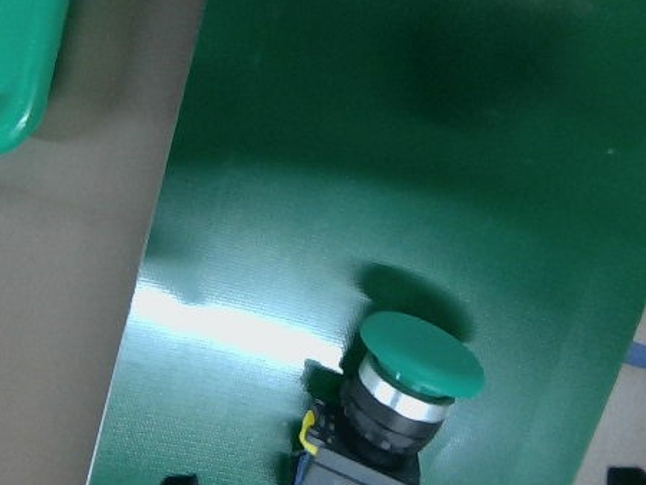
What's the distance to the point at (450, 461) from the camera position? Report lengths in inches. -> roughly 8in
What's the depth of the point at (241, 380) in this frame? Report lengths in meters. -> roughly 0.21m
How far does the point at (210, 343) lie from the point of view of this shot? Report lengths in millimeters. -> roughly 208mm
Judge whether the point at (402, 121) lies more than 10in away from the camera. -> no
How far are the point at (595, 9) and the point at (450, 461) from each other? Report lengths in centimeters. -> roughly 14cm
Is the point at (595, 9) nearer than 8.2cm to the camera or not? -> no
